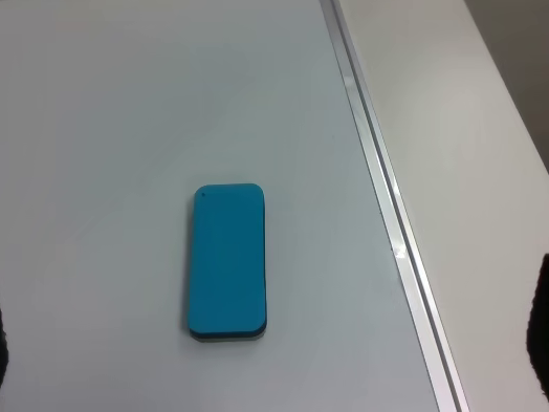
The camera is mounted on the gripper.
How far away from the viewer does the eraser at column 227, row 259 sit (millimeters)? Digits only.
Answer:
439
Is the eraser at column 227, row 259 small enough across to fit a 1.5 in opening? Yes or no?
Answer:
No.
